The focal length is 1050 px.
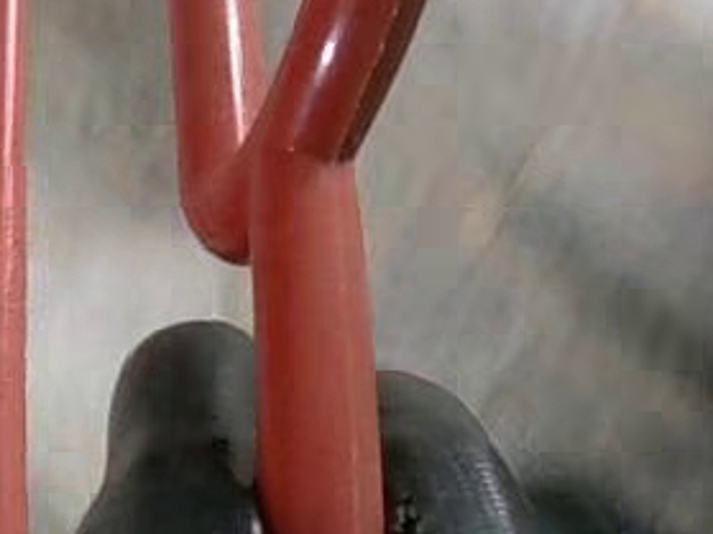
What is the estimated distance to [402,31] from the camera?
6.5 centimetres

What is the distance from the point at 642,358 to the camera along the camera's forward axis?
2.123 ft

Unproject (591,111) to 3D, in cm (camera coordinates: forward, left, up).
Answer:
(64.8, -13.9, 9.2)

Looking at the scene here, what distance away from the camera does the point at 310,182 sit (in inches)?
2.68

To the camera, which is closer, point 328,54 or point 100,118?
point 328,54

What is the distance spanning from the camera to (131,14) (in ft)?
2.116

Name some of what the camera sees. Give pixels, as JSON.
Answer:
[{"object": "red hanger", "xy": [310, 333]}]

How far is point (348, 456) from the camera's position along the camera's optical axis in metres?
0.065

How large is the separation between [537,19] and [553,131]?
0.068 metres

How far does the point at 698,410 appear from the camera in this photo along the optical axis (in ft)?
2.124

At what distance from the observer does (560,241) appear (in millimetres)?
647

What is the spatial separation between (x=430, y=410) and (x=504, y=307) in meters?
0.578

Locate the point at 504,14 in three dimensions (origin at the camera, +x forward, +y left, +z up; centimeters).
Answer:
(64.7, -8.7, 15.1)

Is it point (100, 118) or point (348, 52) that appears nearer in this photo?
point (348, 52)

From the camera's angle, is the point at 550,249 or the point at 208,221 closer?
the point at 208,221

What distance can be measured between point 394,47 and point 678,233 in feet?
2.010

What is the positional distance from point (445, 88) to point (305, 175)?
59.0cm

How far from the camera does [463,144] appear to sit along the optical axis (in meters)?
0.646
